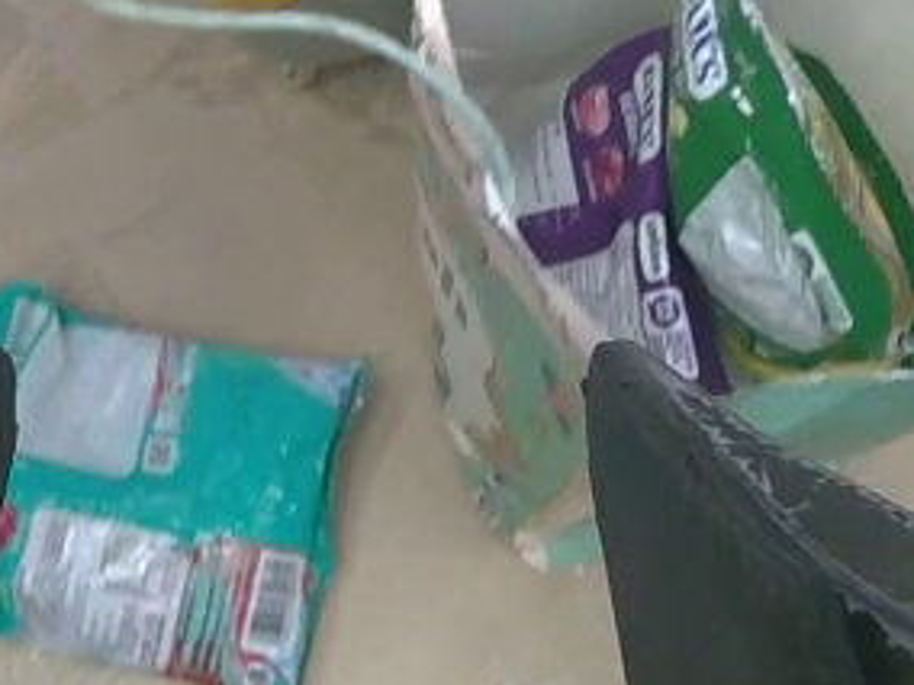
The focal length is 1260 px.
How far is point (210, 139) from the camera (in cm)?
55.6
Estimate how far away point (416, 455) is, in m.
0.497
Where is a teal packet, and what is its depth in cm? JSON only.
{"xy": [162, 545], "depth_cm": 44.6}
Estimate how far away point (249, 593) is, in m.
0.445
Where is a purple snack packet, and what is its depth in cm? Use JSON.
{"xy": [596, 184], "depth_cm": 43.6}
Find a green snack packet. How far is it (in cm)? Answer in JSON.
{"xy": [790, 207], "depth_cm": 34.3}
